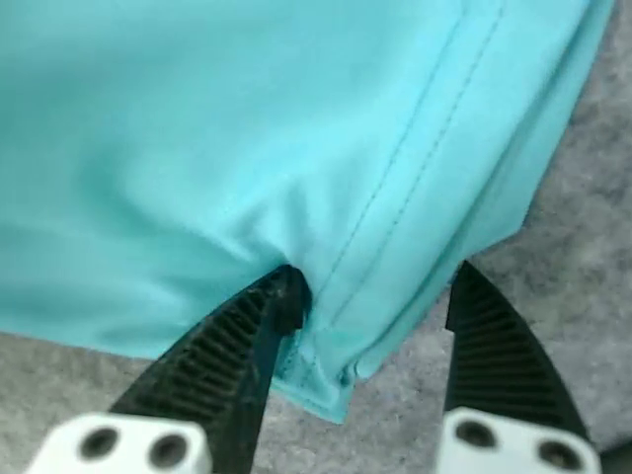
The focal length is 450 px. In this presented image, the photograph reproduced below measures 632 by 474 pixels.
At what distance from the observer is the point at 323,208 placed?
0.113 metres

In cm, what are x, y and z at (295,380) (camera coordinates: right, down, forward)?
(-0.4, 4.4, 13.2)

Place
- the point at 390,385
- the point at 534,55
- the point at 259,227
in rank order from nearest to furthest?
the point at 534,55
the point at 259,227
the point at 390,385

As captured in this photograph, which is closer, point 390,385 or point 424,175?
point 424,175

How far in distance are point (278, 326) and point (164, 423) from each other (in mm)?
45

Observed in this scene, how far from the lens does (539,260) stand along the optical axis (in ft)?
0.390

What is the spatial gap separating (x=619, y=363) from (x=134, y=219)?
0.478 ft

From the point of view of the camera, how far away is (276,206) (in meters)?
0.114

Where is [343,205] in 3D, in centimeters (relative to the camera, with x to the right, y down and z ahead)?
(0.8, -0.6, 11.2)

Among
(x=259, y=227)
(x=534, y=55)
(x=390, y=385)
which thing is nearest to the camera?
(x=534, y=55)

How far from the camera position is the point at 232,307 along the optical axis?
11.0 cm

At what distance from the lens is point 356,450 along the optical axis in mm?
158

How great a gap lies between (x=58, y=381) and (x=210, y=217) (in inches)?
3.50

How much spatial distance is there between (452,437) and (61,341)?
0.122 m

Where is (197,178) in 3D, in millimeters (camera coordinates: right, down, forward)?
(-29, -13, 115)

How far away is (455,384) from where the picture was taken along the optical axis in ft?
0.285

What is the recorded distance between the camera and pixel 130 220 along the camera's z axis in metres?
0.123

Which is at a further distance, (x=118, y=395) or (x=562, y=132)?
(x=118, y=395)

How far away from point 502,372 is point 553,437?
0.017m

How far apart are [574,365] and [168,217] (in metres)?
0.125

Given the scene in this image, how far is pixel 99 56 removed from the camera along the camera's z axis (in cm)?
10.5

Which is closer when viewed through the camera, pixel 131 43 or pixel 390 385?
pixel 131 43

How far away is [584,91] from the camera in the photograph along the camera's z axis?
0.099m
